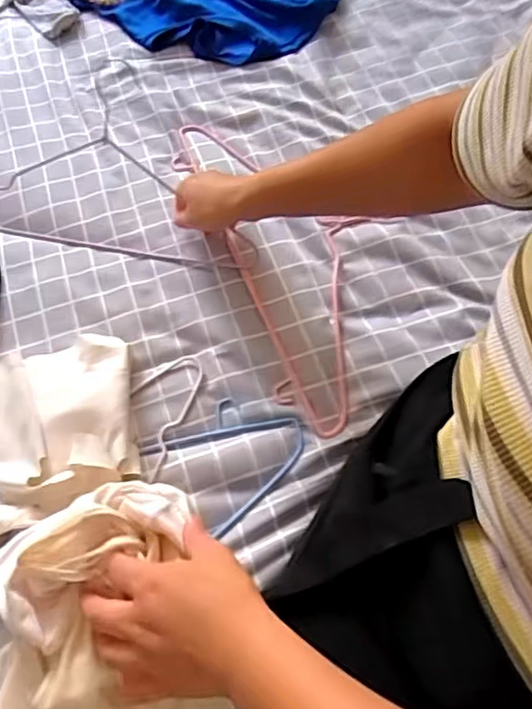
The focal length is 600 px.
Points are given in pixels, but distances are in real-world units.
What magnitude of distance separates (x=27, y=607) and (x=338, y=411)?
34.2 centimetres

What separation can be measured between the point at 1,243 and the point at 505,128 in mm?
574

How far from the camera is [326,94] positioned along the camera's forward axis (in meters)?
0.805

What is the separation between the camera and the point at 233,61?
2.664 ft

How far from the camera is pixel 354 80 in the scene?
82.0 centimetres

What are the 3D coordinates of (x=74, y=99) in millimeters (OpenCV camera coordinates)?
(-268, -358, 770)

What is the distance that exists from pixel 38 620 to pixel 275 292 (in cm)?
39.6

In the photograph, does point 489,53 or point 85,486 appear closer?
point 85,486

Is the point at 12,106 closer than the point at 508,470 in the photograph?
No

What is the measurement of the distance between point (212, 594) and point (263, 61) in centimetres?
69.7

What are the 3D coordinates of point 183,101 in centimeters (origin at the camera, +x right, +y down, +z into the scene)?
(-11.4, -34.8, 77.7)

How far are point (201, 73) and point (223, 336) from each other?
40.2cm

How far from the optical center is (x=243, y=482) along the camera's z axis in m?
0.614

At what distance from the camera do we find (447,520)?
0.405m

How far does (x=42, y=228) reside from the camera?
69.3 centimetres

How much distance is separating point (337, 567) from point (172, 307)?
1.088 ft

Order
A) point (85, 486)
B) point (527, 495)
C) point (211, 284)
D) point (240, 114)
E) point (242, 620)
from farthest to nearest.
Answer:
point (240, 114), point (211, 284), point (85, 486), point (242, 620), point (527, 495)

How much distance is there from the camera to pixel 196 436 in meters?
0.627

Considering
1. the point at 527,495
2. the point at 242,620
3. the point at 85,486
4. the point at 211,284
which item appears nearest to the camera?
the point at 527,495

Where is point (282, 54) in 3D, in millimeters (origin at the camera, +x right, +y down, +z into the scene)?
(23, -437, 832)

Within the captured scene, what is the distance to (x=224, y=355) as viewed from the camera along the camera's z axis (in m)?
0.653

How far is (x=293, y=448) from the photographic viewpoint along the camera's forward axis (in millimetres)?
633

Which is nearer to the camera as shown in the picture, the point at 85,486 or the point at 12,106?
the point at 85,486
